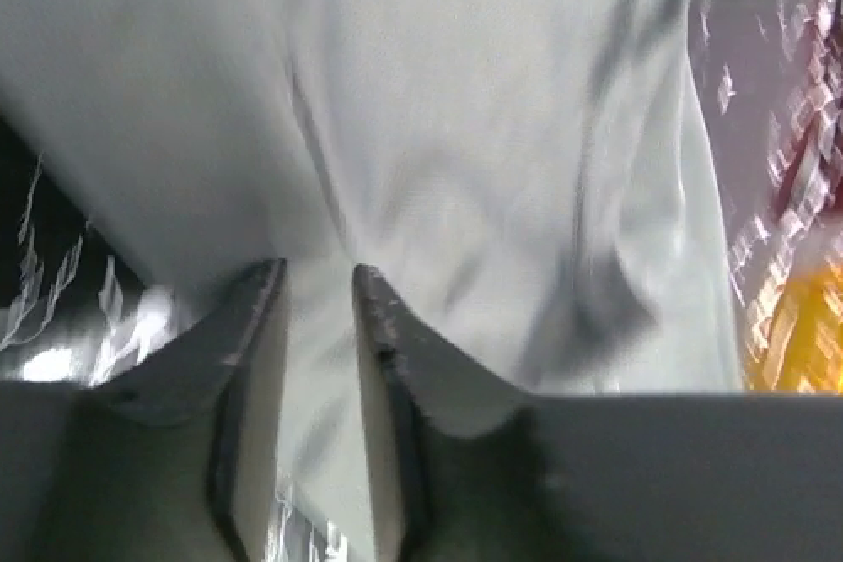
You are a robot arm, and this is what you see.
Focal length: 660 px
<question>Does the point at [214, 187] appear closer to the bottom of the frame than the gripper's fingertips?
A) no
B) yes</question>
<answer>A</answer>
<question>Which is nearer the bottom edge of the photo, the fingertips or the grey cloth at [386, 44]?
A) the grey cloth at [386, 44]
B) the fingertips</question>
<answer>B</answer>
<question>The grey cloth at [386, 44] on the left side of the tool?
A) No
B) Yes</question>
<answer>A</answer>
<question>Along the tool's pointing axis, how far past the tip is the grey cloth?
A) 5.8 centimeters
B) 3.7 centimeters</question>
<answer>A</answer>
